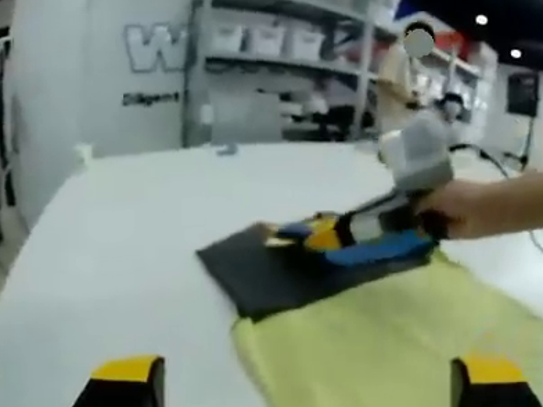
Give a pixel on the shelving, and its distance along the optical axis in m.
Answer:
(273,60), 2.156 m

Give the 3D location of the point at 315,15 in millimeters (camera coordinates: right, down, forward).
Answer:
(363, -1854, 2452)

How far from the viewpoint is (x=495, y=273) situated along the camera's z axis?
376 mm

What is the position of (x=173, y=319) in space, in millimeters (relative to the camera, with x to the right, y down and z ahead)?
(-106, 118, 283)

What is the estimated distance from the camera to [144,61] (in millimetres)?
2239

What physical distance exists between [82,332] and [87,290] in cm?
7.7

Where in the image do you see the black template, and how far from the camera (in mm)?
(259, 267), 368 mm

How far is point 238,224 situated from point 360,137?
250.2 cm

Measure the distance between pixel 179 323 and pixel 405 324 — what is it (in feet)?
0.799

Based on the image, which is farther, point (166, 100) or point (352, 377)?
point (166, 100)

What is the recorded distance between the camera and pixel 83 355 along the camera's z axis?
21.8cm

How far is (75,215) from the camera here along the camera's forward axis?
1.674 ft

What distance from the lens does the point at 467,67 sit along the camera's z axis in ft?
10.417

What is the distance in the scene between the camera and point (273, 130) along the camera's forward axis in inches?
79.83

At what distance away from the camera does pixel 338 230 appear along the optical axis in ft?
1.007

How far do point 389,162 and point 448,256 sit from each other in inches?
9.13

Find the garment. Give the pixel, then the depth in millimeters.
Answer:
(391, 371), 220 millimeters

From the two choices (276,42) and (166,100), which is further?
(166,100)

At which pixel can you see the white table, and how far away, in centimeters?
[121, 260], 37.8 centimeters

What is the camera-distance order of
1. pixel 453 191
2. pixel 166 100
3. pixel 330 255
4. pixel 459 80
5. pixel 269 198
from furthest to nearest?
pixel 459 80 → pixel 166 100 → pixel 269 198 → pixel 330 255 → pixel 453 191

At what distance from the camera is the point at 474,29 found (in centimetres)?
346.7
